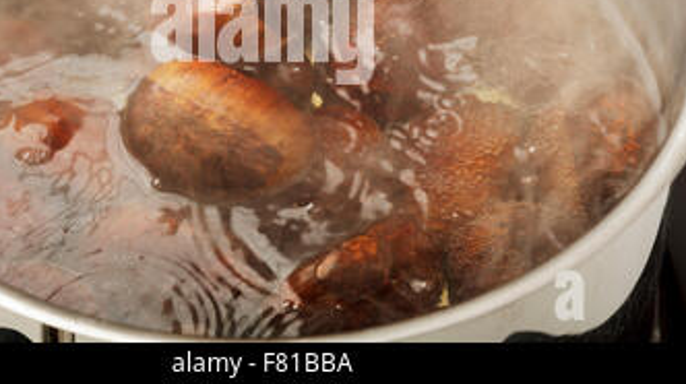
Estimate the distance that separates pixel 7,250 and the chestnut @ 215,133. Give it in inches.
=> 1.8 in
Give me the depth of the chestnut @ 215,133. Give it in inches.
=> 11.1 in
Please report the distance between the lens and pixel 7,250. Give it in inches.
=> 11.0 in
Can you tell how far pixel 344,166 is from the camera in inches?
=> 11.6 in
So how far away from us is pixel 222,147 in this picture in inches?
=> 11.1 in
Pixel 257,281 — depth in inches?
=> 10.8 in
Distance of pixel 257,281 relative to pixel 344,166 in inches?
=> 1.3 in
